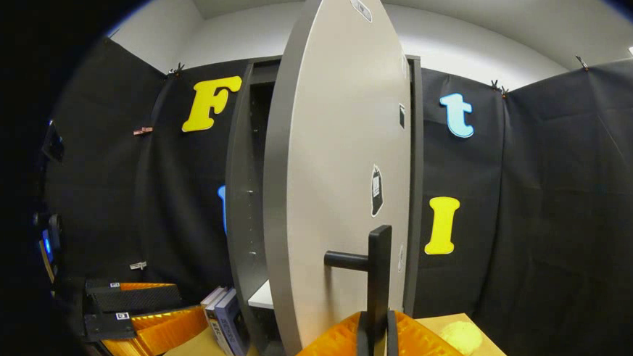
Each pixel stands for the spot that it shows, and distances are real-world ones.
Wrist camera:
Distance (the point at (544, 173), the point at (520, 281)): 0.57 meters
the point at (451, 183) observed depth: 0.87 meters
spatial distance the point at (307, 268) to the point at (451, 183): 0.95 meters
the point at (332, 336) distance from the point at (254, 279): 0.47 meters
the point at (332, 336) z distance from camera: 0.09 meters
